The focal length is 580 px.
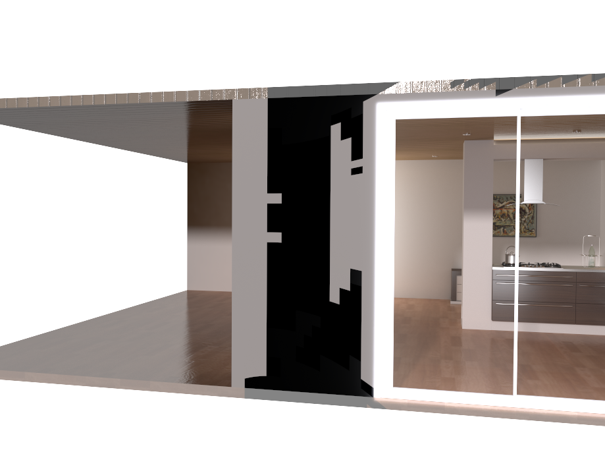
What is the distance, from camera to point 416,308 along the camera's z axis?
10.2 m

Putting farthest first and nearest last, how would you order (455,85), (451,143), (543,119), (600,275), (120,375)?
(451,143) → (600,275) → (543,119) → (120,375) → (455,85)

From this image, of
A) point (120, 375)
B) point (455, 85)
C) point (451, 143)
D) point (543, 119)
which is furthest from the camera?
point (451, 143)

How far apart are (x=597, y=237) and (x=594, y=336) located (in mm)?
3380

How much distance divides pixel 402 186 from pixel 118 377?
7.14m

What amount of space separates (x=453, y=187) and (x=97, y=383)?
7656 mm

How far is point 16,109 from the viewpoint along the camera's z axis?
19.9 feet

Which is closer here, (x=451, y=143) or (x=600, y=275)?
(x=600, y=275)

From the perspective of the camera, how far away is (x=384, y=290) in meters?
5.18

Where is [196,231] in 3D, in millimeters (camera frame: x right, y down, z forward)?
(-2247, 98, 12415)

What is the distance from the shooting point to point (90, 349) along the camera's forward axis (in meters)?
7.02

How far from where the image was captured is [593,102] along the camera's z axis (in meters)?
4.76

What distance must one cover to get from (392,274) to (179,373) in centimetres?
245

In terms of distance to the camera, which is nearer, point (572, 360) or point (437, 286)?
point (572, 360)

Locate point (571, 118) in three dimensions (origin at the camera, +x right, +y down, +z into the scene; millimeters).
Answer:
(2945, -1188, 6348)

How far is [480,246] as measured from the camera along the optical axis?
8294 millimetres

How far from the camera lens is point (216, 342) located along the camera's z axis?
740 centimetres

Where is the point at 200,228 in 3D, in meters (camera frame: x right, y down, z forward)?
(-2.16, 0.03, 12.39)

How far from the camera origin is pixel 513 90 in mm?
4899

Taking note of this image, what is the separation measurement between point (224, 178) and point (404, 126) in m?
5.97

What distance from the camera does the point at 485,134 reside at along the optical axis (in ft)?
25.1

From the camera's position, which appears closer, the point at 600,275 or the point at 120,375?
the point at 120,375

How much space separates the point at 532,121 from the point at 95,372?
5.47 meters
